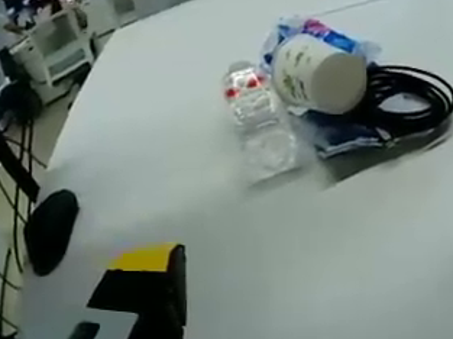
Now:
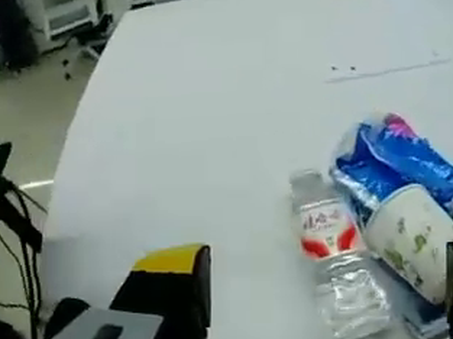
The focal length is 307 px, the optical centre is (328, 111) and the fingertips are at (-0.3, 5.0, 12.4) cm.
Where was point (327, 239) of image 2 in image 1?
[240, 84]
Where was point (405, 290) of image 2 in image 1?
[314, 125]
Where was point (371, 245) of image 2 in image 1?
[276, 86]
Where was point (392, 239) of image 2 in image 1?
[284, 67]
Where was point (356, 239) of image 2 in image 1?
[264, 82]
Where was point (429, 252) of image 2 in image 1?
[305, 60]
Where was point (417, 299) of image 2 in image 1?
[326, 128]
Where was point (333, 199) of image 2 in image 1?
[251, 67]
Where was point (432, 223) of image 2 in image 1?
[309, 45]
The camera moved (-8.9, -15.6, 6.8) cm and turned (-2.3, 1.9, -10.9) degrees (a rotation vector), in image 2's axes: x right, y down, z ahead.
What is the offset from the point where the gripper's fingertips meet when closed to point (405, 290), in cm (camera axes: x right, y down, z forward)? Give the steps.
Match in image 1: (314, 125)
Lens distortion: too large to triangulate
Estimated depth ≈ 22.6 cm
Right of the camera ≈ 6.7 cm
Down from the camera ≈ 15.5 cm
Offset = (right, down, depth) − fingertips = (6.7, 15.5, 22.6) − (-0.3, 5.0, 12.4) = (7.0, 10.5, 10.2) cm
If I closed now, would that point be between the fingertips? no
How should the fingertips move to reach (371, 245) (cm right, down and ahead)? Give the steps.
Match in image 1: (276, 86)
Lens distortion: noticeable, but triangulation still works here
Without the rotation = (276, 86) rotated by (2.3, -1.9, 10.9) degrees = (272, 63)
Parallax in y = 63 − 245 = -182 px
Pixels from centre = 63 − 111 = -48 px
Depth = (focal length × move down − pixels from centre × move ahead) ÷ parallax = (307 × (-15.6) − (-48) × 6.8) ÷ (-182) = (-4789.2 − (-326.4)) ÷ (-182) = -4462.8 ÷ (-182) = 24.5 cm
Right of the camera ≈ 3.7 cm
Down from the camera ≈ 11.6 cm
Offset = (right, down, depth) − fingertips = (3.7, 11.6, 24.5) − (-0.3, 5.0, 12.4) = (4.0, 6.6, 12.1) cm
If I closed now, would that point be between the fingertips? no
